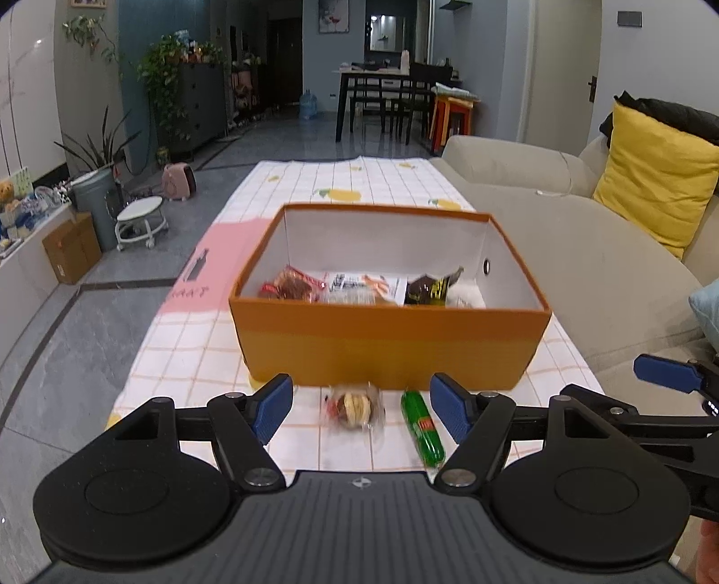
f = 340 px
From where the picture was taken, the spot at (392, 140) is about 3.26 meters away.
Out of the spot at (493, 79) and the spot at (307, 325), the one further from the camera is the spot at (493, 79).
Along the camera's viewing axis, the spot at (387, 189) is 0.80 meters out.
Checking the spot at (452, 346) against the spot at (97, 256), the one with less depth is the spot at (452, 346).
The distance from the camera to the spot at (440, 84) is 2.39 meters.
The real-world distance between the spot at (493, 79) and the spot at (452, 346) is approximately 2.71 meters.
